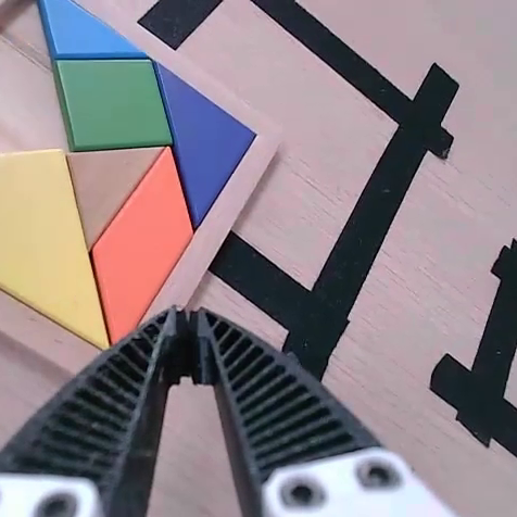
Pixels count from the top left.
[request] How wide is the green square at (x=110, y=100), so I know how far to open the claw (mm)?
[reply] 36 mm
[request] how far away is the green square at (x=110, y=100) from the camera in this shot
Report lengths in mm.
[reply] 178 mm
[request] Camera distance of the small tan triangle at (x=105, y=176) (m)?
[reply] 0.168 m
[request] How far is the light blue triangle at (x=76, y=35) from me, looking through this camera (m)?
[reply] 0.182 m
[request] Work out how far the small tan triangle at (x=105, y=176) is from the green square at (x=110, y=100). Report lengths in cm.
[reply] 3.0 cm
